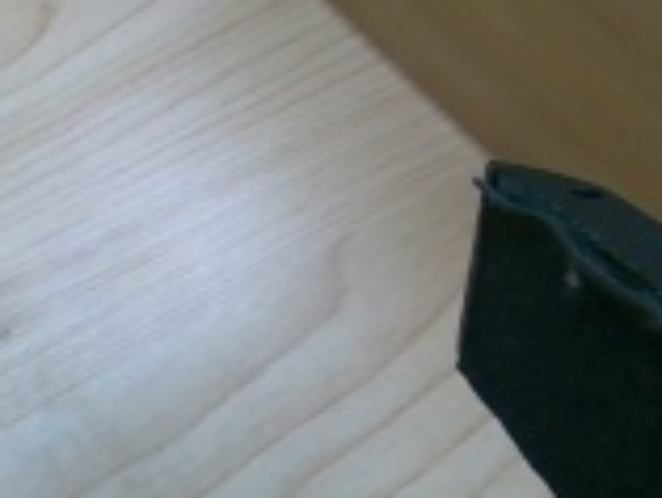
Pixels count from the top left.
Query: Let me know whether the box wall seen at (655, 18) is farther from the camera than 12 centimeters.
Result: Yes
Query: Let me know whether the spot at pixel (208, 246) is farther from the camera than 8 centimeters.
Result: Yes
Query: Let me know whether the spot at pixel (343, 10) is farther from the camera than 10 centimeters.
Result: Yes
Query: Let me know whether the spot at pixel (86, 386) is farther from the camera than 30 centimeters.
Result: No
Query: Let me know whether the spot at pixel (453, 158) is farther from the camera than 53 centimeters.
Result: No
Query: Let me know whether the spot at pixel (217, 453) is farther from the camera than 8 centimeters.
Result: Yes
